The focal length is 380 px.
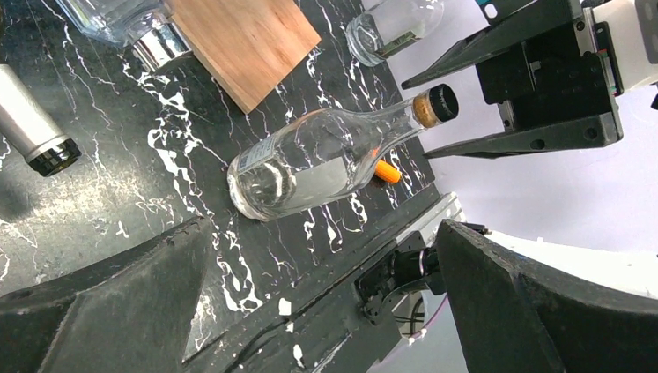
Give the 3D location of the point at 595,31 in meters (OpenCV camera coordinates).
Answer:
(0.169, -0.099, 0.238)

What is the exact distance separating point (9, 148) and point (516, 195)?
767mm

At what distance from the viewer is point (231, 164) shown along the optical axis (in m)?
0.430

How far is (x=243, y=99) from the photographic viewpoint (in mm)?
462

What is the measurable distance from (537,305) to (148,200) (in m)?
0.356

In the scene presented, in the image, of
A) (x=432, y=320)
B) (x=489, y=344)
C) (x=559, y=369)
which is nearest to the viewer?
(x=559, y=369)

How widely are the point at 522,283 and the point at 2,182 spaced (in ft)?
1.168

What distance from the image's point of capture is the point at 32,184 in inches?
11.78

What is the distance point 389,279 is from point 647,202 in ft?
1.486

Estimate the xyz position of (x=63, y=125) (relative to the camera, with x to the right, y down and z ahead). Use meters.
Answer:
(-0.230, -0.053, 0.326)

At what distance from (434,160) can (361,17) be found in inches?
12.93

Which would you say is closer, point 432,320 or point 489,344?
point 489,344

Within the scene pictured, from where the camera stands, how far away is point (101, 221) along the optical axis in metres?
0.328

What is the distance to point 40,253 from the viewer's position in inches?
11.50

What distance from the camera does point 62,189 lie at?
1.029ft

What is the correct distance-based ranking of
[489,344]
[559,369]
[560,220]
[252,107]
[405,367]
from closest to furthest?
[559,369], [489,344], [252,107], [405,367], [560,220]

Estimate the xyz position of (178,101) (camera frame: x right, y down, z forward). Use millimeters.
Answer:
(-164, -92, 412)

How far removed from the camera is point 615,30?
0.231 metres

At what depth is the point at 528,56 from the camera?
26.6cm

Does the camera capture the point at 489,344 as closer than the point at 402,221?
Yes

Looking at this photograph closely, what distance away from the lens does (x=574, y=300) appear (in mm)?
71

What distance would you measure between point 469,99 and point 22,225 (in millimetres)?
699

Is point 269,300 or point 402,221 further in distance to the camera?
point 402,221
